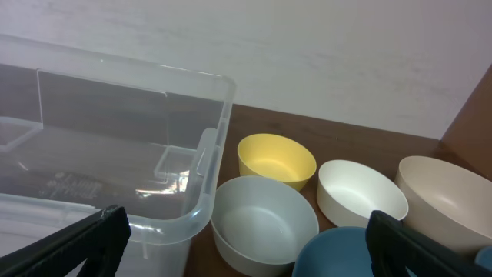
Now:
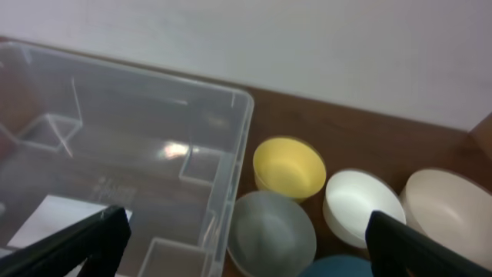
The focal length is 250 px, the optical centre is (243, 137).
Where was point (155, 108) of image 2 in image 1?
[129, 98]
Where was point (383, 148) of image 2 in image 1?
[366, 150]
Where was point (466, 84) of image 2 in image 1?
[426, 90]
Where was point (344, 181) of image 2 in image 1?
[337, 169]
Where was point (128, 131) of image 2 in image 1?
[97, 132]
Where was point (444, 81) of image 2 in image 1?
[407, 89]
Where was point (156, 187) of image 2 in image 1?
[126, 182]
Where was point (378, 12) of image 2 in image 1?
[340, 25]
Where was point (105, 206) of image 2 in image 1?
[59, 202]
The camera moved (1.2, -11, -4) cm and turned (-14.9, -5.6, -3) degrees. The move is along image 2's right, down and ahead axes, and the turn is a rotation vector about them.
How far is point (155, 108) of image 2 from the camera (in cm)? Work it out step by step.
In image 1: (129, 98)
Lens distortion: small
Without the rotation = (129, 98) rotated by (14.9, 5.6, 3) degrees = (154, 24)
Disparity in y = 24 - 108 = -84 px
Pixels from centre = 24 - 137 = -113 px
Depth = (focal length * move down - pixels from centre * move ahead) / disparity = (250 * (-11) - (-113) * (-4)) / (-84) = (-2750 - 452) / (-84) = -3202 / (-84) = 38.1 cm
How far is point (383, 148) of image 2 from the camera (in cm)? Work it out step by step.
In image 1: (366, 150)
Lens distortion: small
Without the rotation = (366, 150) rotated by (14.9, 5.6, 3) degrees = (401, 91)
Disparity in y = 91 - 148 = -57 px
Pixels from centre = 91 - 137 = -46 px
Depth = (focal length * move down - pixels from centre * move ahead) / disparity = (250 * (-11) - (-46) * (-4)) / (-57) = (-2750 - 184) / (-57) = -2934 / (-57) = 51.5 cm
